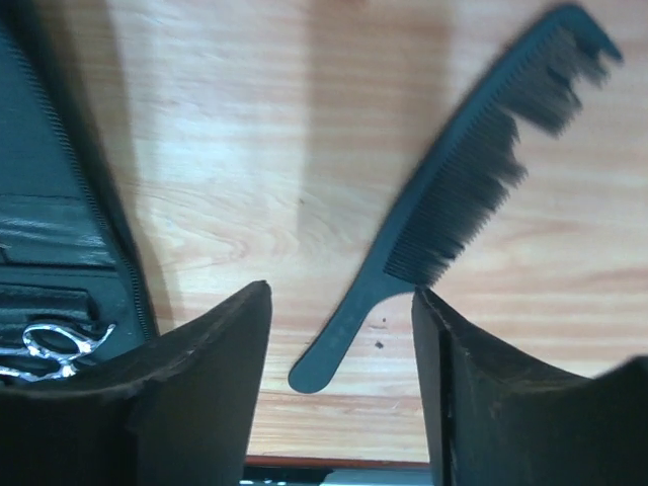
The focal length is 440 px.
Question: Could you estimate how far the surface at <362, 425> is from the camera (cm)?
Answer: 25.5 cm.

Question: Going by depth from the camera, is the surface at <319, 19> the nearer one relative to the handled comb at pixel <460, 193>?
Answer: Yep.

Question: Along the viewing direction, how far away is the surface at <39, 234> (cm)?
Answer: 17.5 cm.

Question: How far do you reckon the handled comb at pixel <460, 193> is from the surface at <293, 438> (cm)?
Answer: 18.8 cm.

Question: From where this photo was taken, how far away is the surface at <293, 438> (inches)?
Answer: 10.5 in.

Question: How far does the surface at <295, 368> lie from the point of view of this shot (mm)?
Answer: 223 mm.

